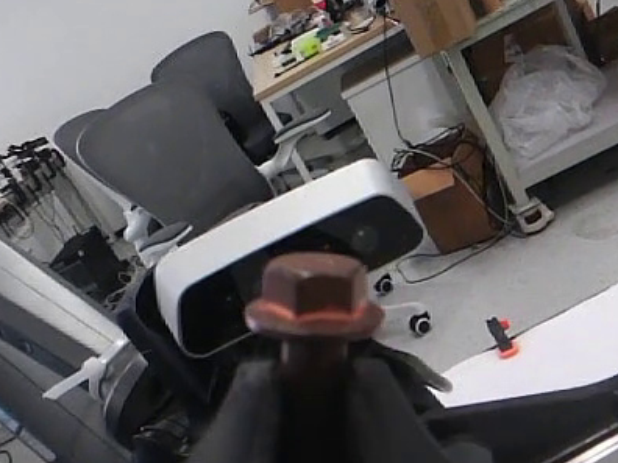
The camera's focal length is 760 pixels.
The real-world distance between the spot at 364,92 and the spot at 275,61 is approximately 0.6 meters.
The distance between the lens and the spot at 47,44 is 3.7 meters.
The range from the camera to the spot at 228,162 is 2.4 meters.
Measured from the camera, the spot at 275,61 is 3.1 meters away.
